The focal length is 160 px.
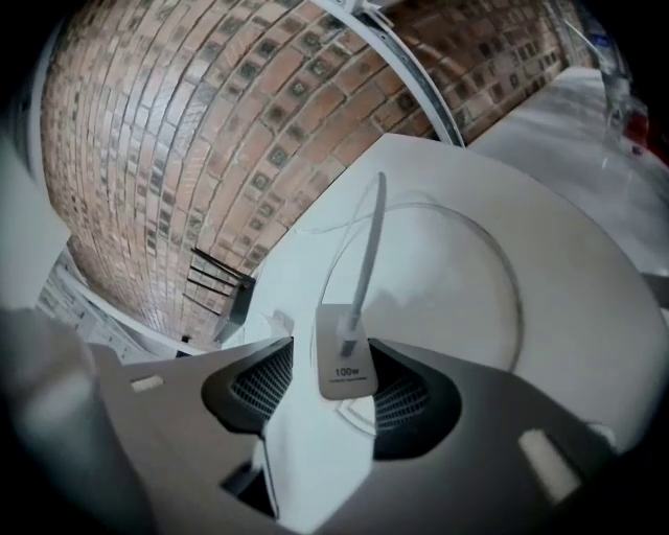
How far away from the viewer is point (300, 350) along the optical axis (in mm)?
169

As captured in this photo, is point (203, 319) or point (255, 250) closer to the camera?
point (255, 250)

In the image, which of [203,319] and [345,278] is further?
[203,319]

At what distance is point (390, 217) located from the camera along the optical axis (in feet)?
0.539

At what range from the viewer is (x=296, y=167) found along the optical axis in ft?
1.122

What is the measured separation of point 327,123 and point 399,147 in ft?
0.575

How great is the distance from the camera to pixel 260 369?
0.069 m

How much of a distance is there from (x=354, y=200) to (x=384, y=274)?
0.514ft

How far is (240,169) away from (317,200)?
0.212 m

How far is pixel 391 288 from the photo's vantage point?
0.125 meters

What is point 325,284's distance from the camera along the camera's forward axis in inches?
7.51

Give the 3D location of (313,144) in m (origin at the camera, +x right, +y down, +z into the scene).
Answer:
(-0.047, -0.272, 0.308)

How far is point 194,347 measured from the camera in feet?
3.554

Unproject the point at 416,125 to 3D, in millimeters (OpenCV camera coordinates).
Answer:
(195, -325, 273)

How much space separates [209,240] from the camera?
18.19 inches

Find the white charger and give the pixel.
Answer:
[345, 366]

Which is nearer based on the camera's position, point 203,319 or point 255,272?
point 255,272

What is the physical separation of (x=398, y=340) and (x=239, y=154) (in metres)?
0.462
